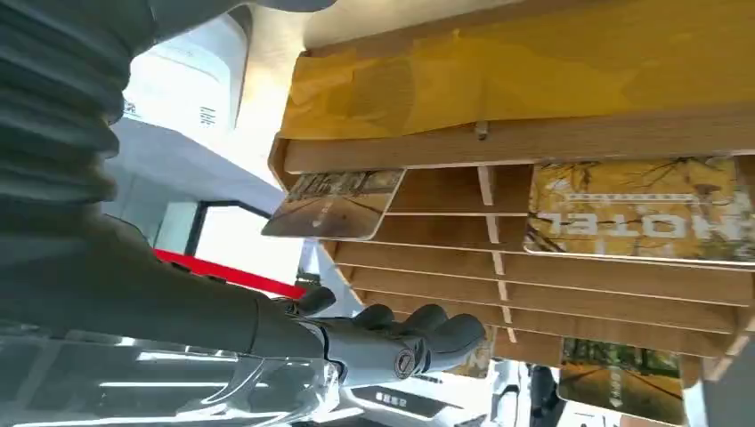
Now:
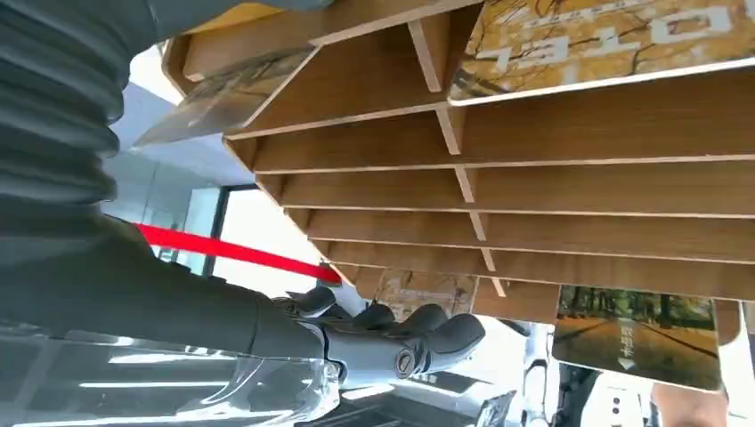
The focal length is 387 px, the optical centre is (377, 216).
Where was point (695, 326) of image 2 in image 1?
[667, 374]
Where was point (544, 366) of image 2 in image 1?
[516, 392]
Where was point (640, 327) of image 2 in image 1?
[625, 374]
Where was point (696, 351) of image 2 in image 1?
[667, 394]
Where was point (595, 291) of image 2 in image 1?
[590, 343]
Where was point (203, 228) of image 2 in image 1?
[178, 240]
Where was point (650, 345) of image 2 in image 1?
[633, 389]
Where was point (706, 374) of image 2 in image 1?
[674, 413]
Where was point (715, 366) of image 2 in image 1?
[680, 406]
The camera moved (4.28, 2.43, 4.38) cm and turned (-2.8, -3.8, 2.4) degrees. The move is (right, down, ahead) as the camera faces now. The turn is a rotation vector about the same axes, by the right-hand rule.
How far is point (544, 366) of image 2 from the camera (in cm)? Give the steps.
Match in image 1: (516, 392)
Lens distortion: small
With the camera's turn undone = (516, 392) rotated by (2.8, 3.8, -2.4) degrees = (549, 368)
Parallax in x = 549 - 544 = 5 px, too small to triangulate
Estimated depth: about 181.3 cm
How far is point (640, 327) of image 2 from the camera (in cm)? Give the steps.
Match in image 1: (625, 374)
Lens distortion: small
With the camera's turn undone = (625, 374) rotated by (2.8, 3.8, -2.4) degrees = (664, 348)
Parallax in x = 664 - 640 = 24 px
Pixels from centre = 664 - 377 = 287 px
Depth = (focal length * move right - pixels from centre * move ahead) / parallax = (387 * 4.28 - 287 * 4.38) / 24 = (1656.36 - 1257.06) / 24 = 399.3 / 24 = 16.6 cm
